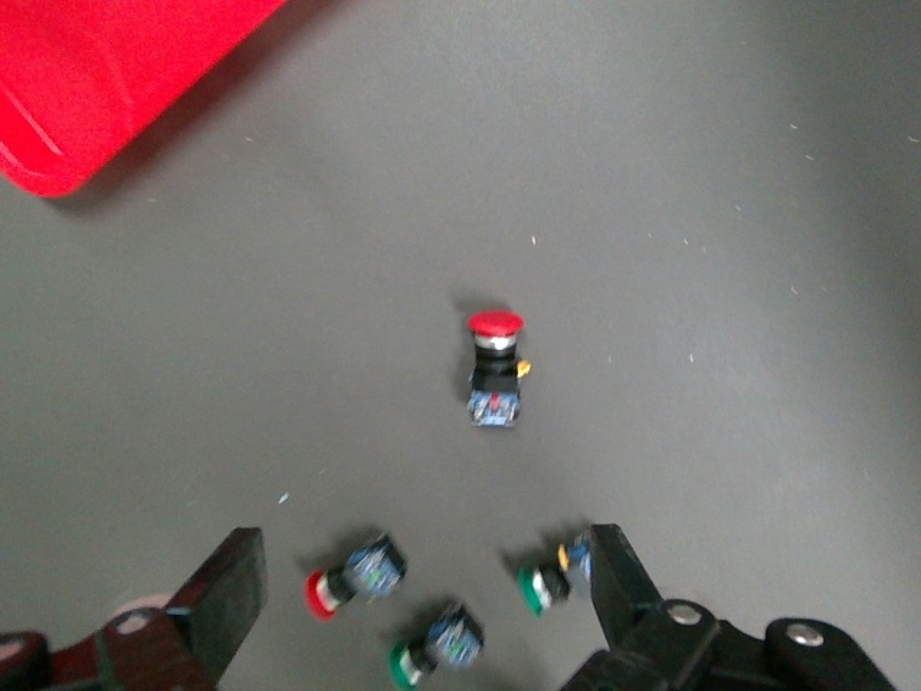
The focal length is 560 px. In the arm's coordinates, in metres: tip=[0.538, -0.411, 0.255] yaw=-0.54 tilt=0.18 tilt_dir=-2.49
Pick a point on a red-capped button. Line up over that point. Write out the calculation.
Red-capped button: at (494, 324)
Where the gripper would land: (473, 353)
Gap right in the image ≈ 0.015 m
Gap up in the image ≈ 0.023 m
Image right, in the arm's axes = (cos(yaw), sin(yaw)) = (cos(-0.54), sin(-0.54)) = (0.858, -0.514)
Image up, in the arm's axes = (-sin(yaw), cos(yaw)) = (0.514, 0.858)
Move = gap right · image right + gap up · image up = 0.015 · (0.858, -0.514) + 0.023 · (0.514, 0.858) = (0.025, 0.012) m
Target = tip + move = (0.538, -0.411) + (0.025, 0.012) = (0.563, -0.399) m
Length of the move = √(0.025² + 0.012²) = 0.028 m
Already lined up (within 0.02 m)? 0.028 ≥ 0.02, so no
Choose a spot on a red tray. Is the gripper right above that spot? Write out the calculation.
Red tray: at (91, 68)
Where the gripper would land: (473, 353)
Gap right in the image ≈ -0.259 m
Gap up in the image ≈ 0.198 m
Image right, in the arm's axes = (cos(yaw), sin(yaw)) = (cos(-0.54), sin(-0.54)) = (0.858, -0.514)
Image up, in the arm's axes = (-sin(yaw), cos(yaw)) = (0.514, 0.858)
Move = gap right · image right + gap up · image up = -0.259 · (0.858, -0.514) + 0.198 · (0.514, 0.858) = (-0.120, 0.303) m
Target = tip + move = (0.538, -0.411) + (-0.120, 0.303) = (0.418, -0.108) m
Length of the move = √((-0.120)² + 0.303²) = 0.326 m
Lined up (within 0.02 m)? 0.326 ≥ 0.02, so no
